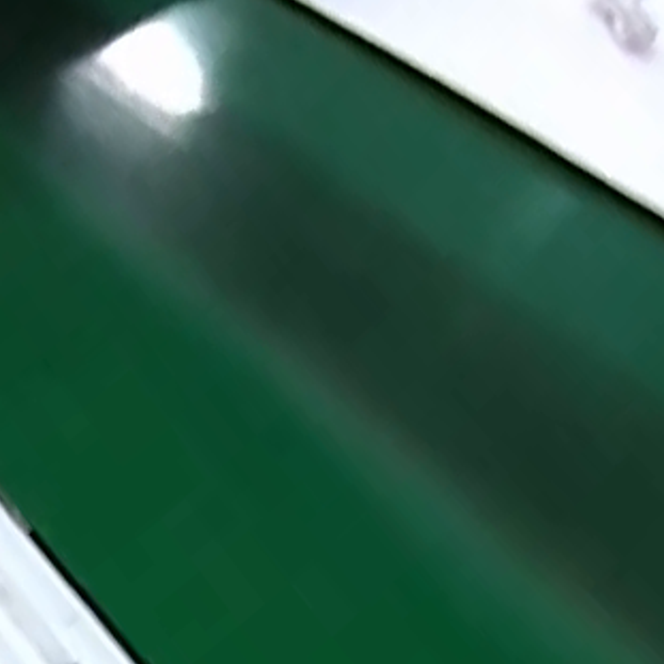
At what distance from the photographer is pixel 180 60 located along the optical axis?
991mm

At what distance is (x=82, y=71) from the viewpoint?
96.6 centimetres

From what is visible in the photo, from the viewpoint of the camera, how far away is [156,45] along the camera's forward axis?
38.60 inches

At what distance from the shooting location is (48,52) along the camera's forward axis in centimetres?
96.7

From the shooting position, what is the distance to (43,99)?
97.8cm

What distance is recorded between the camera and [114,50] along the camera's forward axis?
37.93 inches

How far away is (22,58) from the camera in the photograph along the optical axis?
0.962 m

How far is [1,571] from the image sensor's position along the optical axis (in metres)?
0.470
